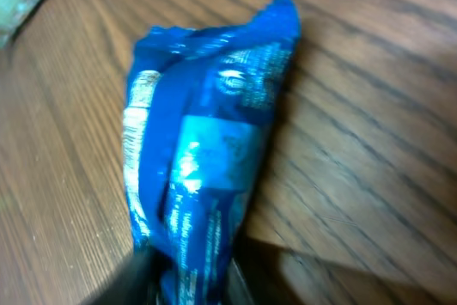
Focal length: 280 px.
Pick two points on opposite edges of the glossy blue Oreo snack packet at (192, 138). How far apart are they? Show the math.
Real span ≈ 4.0 cm
Opposite edges: (123, 118), (260, 159)
Apparent span = sqrt((260 - 123)^2 + (159 - 118)^2) = 143 px
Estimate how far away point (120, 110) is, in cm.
13.8
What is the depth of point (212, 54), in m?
0.074
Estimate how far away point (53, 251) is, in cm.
18.3
